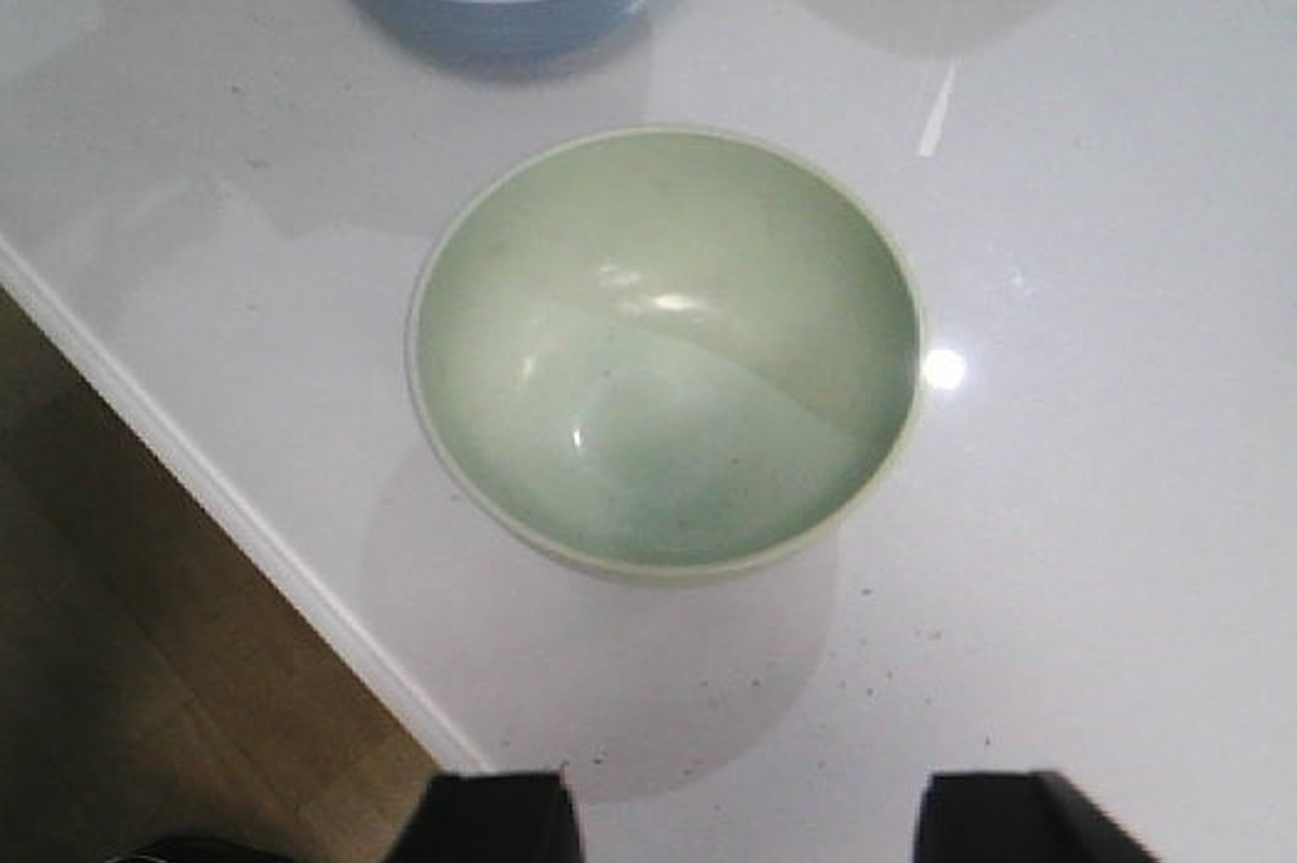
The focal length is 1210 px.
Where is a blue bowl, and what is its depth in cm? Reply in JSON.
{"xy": [494, 18], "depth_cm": 38.3}
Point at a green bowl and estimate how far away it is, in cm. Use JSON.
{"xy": [664, 326], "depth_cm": 36.0}
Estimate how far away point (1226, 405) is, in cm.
38.1
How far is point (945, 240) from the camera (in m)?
0.401
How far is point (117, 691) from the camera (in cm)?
118.7
